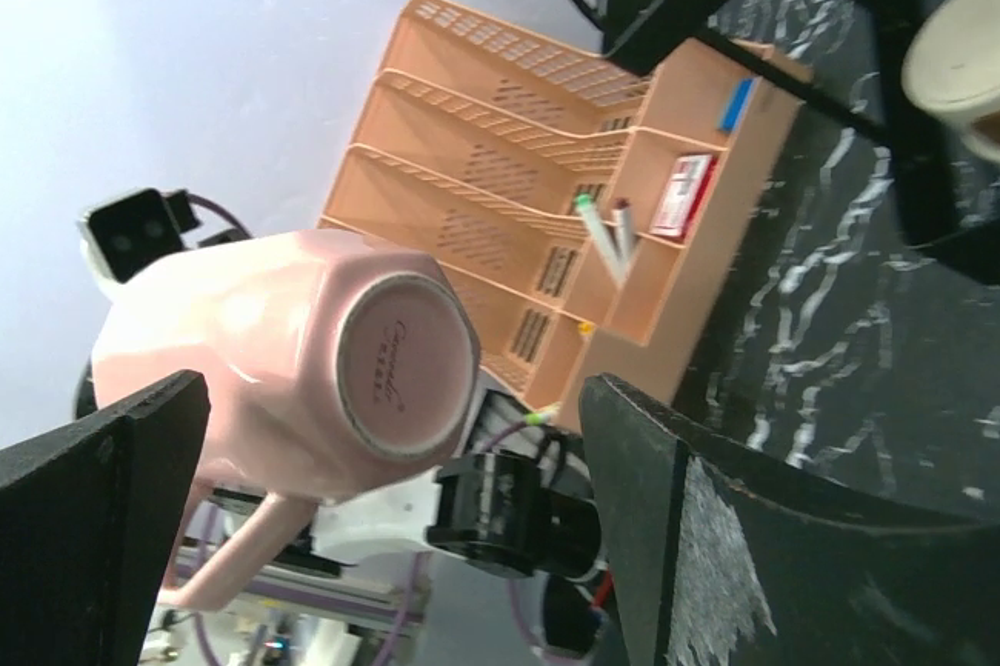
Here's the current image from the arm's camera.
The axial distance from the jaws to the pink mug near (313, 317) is 1.7 cm.
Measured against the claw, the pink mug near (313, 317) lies left.
